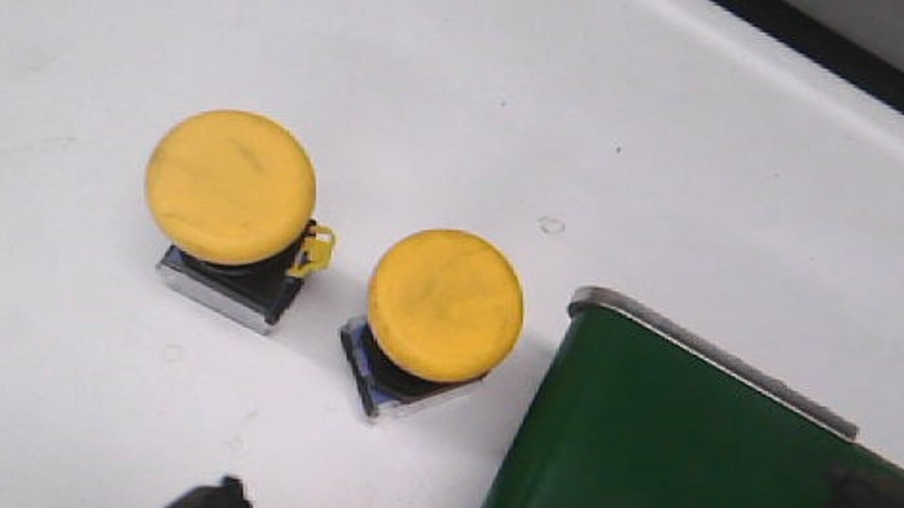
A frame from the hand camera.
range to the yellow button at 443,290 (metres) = 0.224
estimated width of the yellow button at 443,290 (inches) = 1.4
